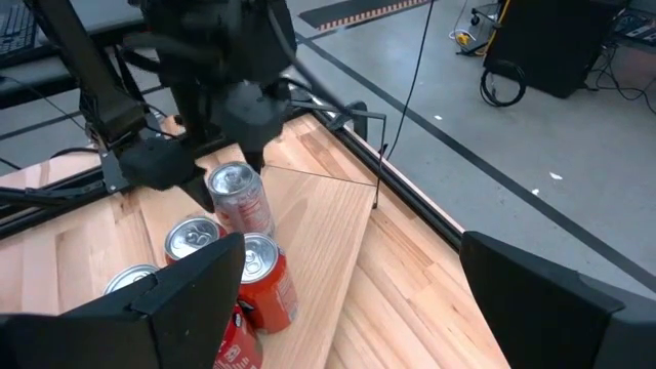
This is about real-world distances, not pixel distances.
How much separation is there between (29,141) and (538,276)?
9.068ft

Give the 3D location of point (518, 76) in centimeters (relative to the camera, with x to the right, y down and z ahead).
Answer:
(117.8, -67.3, 201.3)

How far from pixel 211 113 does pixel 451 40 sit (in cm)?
296.8

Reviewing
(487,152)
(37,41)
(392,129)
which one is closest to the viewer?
(37,41)

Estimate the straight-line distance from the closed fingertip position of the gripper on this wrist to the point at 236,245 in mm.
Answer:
39

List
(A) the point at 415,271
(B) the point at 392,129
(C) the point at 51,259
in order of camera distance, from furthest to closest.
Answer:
(B) the point at 392,129
(C) the point at 51,259
(A) the point at 415,271

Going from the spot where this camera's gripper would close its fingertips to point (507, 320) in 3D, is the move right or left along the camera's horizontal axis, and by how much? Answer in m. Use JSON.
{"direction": "right", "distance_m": 0.036}

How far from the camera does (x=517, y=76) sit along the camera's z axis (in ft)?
6.73

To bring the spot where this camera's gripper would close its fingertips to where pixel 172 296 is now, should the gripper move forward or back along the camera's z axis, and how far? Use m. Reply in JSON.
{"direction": "back", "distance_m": 0.044}

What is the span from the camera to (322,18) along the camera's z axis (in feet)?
10.58

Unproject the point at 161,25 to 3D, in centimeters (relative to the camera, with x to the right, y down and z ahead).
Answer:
(-12.9, -12.7, 25.8)

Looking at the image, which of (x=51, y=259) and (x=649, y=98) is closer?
(x=51, y=259)

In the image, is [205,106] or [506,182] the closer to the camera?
[205,106]

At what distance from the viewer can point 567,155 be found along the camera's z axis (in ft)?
5.86

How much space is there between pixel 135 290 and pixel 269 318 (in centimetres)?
30.3

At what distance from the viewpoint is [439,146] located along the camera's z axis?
1894 mm

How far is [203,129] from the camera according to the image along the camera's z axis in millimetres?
316

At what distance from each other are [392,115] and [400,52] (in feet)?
2.83

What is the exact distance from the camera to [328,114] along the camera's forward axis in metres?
0.71

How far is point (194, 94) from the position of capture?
11.81 inches

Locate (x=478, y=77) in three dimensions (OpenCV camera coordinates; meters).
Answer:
(1.091, -0.779, 2.357)

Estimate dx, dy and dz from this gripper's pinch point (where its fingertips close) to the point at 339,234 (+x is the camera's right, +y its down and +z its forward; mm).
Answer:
(10, 49, 363)

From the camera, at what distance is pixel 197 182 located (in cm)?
32.4

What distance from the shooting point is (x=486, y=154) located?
1827mm

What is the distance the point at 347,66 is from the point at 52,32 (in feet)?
7.68

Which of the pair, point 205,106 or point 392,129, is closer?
point 205,106

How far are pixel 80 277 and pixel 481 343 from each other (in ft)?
1.87
